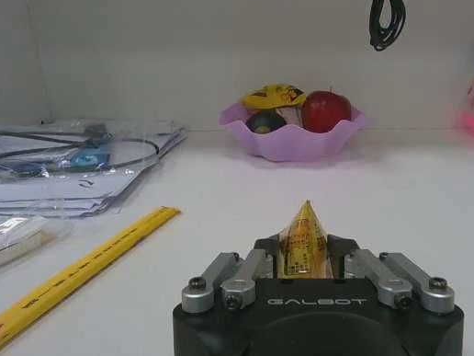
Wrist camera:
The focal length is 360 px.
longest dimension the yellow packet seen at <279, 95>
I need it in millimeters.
I'd guess 93 mm.
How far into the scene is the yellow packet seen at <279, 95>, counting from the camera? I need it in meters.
Its depth is about 0.542 m.
